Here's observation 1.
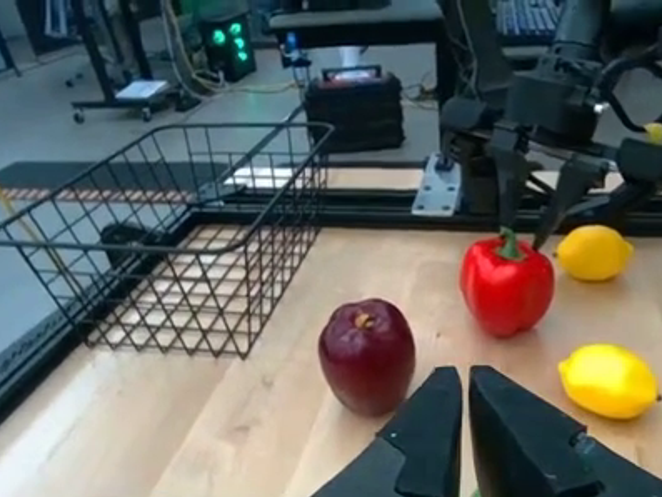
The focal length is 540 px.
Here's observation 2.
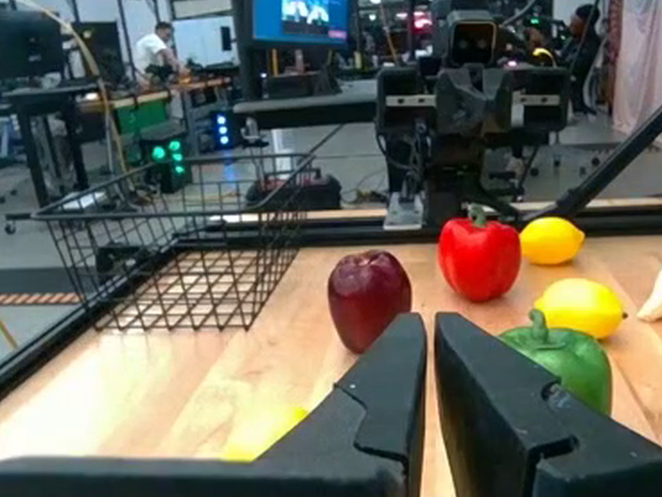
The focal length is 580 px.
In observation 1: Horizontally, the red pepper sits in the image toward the right.
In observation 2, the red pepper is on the right.
